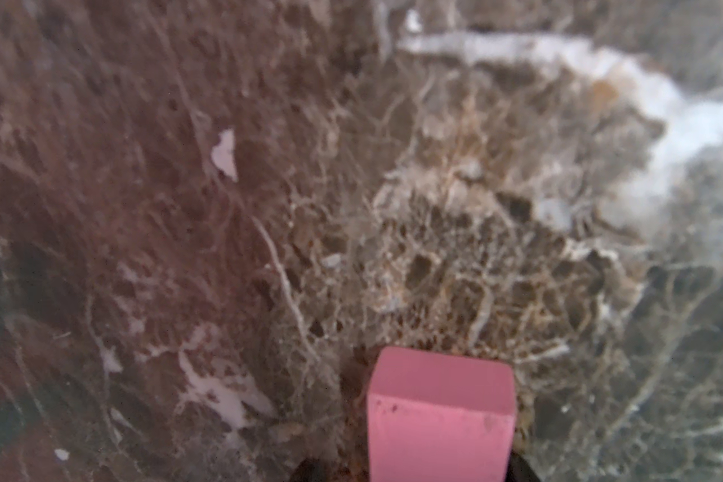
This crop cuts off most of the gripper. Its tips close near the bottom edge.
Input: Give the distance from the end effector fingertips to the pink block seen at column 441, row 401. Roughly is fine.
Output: Around 4 cm.
